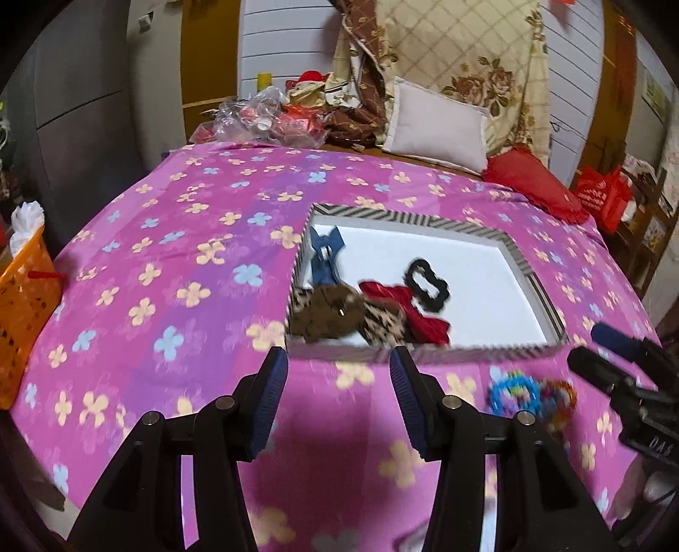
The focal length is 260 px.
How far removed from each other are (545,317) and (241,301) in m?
0.389

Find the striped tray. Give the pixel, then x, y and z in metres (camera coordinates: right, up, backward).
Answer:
[516,255], at (0.282, 0.048, -0.347)

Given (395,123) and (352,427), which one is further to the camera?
(395,123)

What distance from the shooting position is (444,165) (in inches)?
31.76

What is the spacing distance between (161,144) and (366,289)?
5.245 feet

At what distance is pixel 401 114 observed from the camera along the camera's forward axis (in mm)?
811

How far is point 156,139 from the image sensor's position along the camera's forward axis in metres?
1.070

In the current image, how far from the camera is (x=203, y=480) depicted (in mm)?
43

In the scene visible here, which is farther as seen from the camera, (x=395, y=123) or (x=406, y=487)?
(x=395, y=123)

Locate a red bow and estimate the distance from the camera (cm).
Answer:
(408, 310), 23.8 cm

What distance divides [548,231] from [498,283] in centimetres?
37.8

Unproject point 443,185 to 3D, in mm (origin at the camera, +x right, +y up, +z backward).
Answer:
(244, 235, -551)

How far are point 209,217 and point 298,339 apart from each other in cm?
30.7

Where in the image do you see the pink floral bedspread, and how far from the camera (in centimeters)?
(170, 255), 31.4 centimeters

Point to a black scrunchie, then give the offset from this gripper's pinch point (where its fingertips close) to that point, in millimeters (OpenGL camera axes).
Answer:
[425, 285], offset (106, 35, -185)

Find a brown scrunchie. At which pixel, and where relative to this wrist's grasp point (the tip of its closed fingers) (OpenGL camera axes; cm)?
[331,312], offset (-0.7, 1.2, -9.1)

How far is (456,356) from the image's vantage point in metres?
0.223

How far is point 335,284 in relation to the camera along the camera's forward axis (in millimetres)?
263

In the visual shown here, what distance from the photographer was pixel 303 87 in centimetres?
81.3

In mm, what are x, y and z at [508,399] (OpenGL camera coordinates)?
(174, -118, -210)

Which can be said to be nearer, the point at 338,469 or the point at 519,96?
the point at 338,469

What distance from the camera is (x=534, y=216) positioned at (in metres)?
0.551
